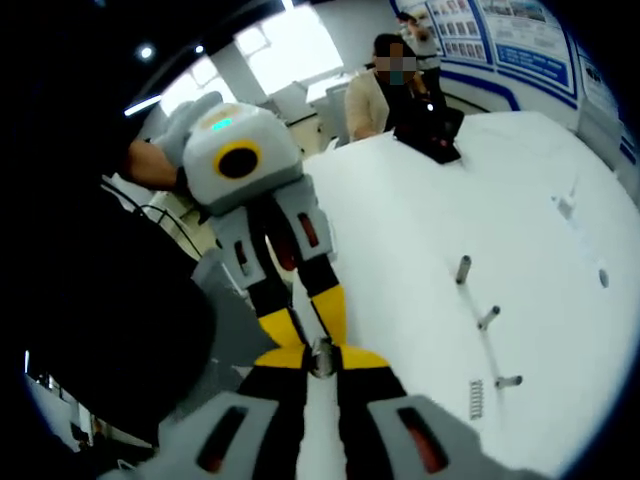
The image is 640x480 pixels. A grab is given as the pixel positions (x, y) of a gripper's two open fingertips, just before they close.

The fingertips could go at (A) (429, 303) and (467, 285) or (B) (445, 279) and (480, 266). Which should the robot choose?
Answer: B

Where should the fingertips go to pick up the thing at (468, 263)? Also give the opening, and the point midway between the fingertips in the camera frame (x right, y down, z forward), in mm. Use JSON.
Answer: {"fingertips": [[451, 267], [474, 275]], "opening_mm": 36, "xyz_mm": [186, 32, 234]}

